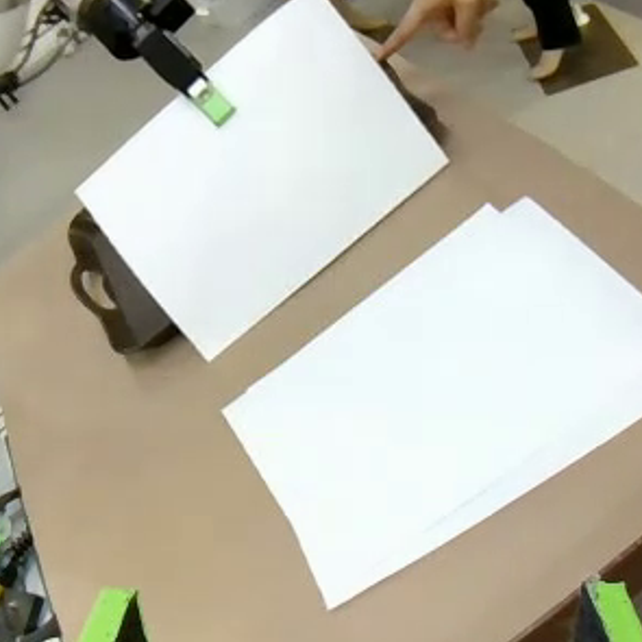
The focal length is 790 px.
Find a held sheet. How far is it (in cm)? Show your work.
Pixel: (268, 179)
Edge pixels: (137, 275), (381, 72)
Size in the image = √((381 - 137)² + (275 - 72)²) = 317 px
Physical size ≈ 29.3 cm
Depth = focal length × physical size / size in the image = 790 × 29.3 / 317 = 73.0 cm
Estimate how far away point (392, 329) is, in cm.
64.5
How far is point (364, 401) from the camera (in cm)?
61.7
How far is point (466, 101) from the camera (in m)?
0.78
